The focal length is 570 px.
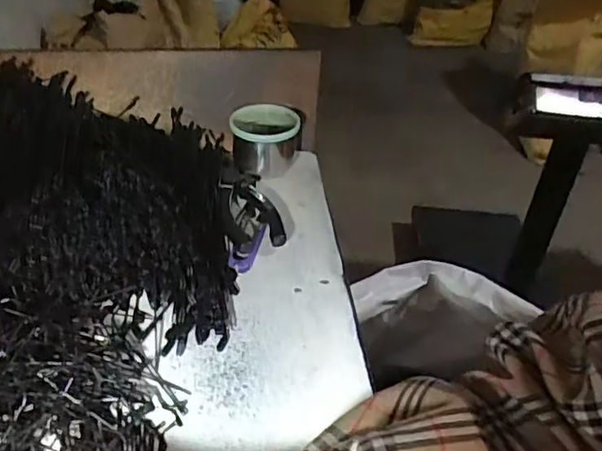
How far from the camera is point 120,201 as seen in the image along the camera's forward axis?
15.90 inches

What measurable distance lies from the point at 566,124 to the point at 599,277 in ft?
2.752

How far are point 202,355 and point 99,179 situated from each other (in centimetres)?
15.0

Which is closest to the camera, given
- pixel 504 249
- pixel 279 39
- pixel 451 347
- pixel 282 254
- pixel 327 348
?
pixel 327 348

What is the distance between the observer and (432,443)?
26.1cm

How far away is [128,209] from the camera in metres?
0.404

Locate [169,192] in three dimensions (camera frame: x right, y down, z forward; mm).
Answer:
(-102, -26, 438)

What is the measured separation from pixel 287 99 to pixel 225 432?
0.352 metres

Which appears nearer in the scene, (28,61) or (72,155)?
(72,155)

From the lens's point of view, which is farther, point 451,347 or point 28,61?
point 451,347

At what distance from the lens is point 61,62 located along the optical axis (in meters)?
0.553

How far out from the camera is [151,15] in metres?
1.665

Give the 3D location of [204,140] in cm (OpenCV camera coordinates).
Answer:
(-10.3, -9.0, 60.1)

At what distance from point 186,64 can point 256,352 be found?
31.1 centimetres

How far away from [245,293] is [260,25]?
1.981 m

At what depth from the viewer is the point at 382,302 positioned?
2.814 ft

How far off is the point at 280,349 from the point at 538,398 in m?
0.173

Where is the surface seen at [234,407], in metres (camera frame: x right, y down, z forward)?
(-0.043, 0.116, 0.364)

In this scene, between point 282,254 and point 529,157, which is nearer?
point 282,254

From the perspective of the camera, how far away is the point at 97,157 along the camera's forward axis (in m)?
0.443

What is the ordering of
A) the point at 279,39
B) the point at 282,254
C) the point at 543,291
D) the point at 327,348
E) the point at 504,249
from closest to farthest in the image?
the point at 327,348 < the point at 282,254 < the point at 543,291 < the point at 504,249 < the point at 279,39

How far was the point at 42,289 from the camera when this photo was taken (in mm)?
373

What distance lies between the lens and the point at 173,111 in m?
0.602
